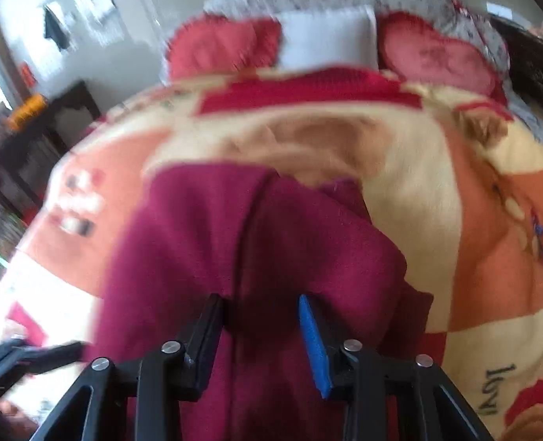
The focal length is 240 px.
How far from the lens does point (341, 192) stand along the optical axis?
0.14m

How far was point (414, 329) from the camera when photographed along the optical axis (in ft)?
0.38

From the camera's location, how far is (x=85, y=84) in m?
1.15

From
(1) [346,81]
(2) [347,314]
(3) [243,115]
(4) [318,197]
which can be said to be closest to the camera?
(2) [347,314]

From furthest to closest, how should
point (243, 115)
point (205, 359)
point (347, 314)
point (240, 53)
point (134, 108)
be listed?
point (240, 53)
point (134, 108)
point (243, 115)
point (347, 314)
point (205, 359)

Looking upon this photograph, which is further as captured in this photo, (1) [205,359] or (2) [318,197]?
(2) [318,197]

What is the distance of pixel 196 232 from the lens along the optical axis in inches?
4.96

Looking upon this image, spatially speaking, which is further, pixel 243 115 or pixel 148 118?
pixel 148 118

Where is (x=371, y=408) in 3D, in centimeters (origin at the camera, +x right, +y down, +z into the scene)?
(2.8, 4.9, 4.5)

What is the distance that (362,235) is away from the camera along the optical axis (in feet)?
0.38

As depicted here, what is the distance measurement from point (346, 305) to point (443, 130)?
8.59 inches

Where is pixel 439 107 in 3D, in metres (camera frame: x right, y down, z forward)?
(0.239, -0.164, 0.255)

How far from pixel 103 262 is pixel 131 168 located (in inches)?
4.85

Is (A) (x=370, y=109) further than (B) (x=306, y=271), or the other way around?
(A) (x=370, y=109)

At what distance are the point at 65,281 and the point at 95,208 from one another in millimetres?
112

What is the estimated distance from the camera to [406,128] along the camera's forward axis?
199 mm

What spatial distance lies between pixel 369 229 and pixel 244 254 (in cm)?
6.4

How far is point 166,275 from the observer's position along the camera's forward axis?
4.71 inches

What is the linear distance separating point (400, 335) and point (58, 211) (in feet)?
1.65

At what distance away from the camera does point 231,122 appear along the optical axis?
260mm

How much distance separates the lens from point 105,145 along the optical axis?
0.34m

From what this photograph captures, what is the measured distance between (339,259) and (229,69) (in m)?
0.64

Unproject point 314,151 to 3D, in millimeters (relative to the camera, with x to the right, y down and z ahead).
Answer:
(35, -57, 192)
